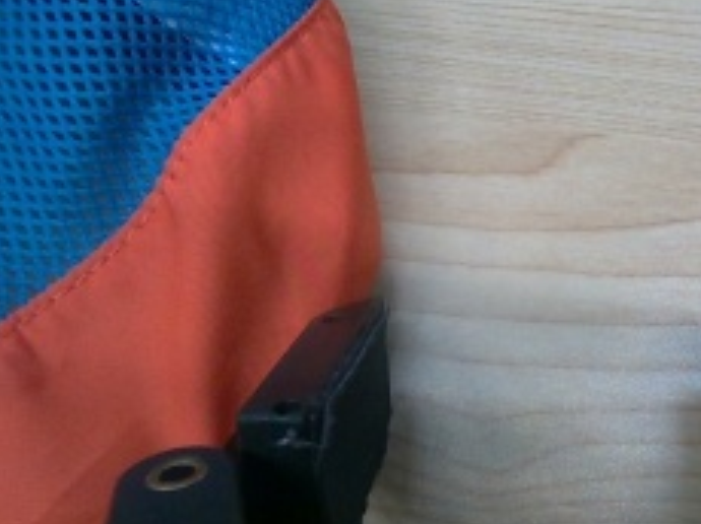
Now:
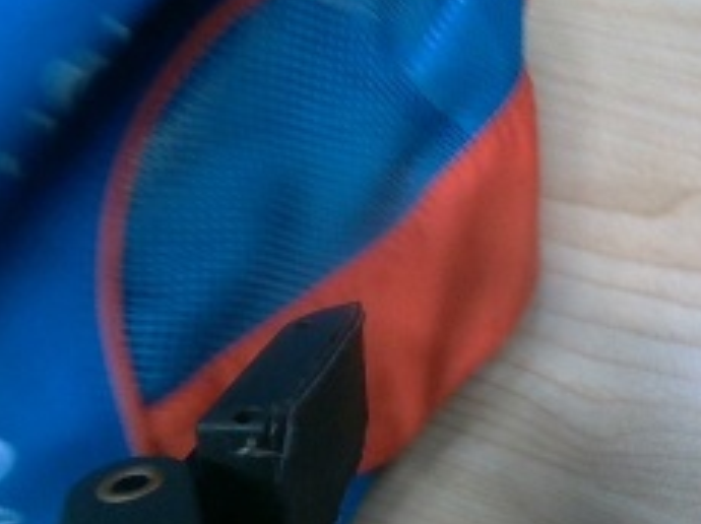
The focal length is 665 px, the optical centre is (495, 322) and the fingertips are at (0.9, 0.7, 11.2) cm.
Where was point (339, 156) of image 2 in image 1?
[21, 109]
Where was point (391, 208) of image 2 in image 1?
[123, 181]
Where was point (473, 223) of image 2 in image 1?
[258, 189]
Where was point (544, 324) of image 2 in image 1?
[407, 329]
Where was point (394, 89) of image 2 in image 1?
out of view
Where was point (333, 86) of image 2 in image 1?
out of view
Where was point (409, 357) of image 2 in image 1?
[178, 395]
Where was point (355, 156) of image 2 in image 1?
[45, 106]
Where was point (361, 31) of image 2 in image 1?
out of view
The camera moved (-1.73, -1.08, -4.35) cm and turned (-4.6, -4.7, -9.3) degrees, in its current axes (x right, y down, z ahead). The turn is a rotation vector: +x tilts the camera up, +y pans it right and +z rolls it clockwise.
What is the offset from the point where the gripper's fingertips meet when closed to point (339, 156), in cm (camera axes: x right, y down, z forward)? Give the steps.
In image 1: (21, 109)
Lens distortion: small
With the camera's turn undone = (21, 109) rotated by (4.6, 4.7, 9.3) degrees = (128, -8)
Disparity in x = 128 - 339 = -211 px
Pixels from centre = 128 - 495 = -367 px
Depth = (focal length * move right - pixels from centre * move ahead) / disparity = (665 * (-1.73) - (-367) * (-4.35)) / (-211) = (-1150.45 - 1596.45) / (-211) = -2746.9 / (-211) = 13.0 cm
Right of the camera = (x - centre x) * depth / focal length = (339 - 495) * 13.0 / 665 = -3.0 cm
Down from the camera = (y - centre y) * depth / focal length = (156 - 322) * 13.0 / 665 = -3.2 cm
Offset = (right, down, depth) - fingertips = (-3.0, -3.2, 13.0) - (0.9, 0.7, 11.2) = (-3.9, -3.9, 1.8) cm
Is that point where the fingertips would close? no
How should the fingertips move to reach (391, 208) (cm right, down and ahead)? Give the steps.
In image 1: (123, 181)
Lens distortion: small
With the camera's turn undone = (123, 181) rotated by (4.6, 4.7, 9.3) degrees = (215, 78)
Disparity in x = 215 - 391 = -176 px
Pixels from centre = 215 - 495 = -280 px
Depth = (focal length * move right - pixels from centre * move ahead) / disparity = (665 * (-1.73) - (-280) * (-4.35)) / (-176) = (-1150.45 - 1218) / (-176) = -2368.45 / (-176) = 13.5 cm
Right of the camera = (x - centre x) * depth / focal length = (391 - 495) * 13.5 / 665 = -2.1 cm
Down from the camera = (y - centre y) * depth / focal length = (208 - 322) * 13.5 / 665 = -2.3 cm
Offset = (right, down, depth) - fingertips = (-2.1, -2.3, 13.5) - (0.9, 0.7, 11.2) = (-3.0, -3.0, 2.3) cm
Is that point where the fingertips would close? no
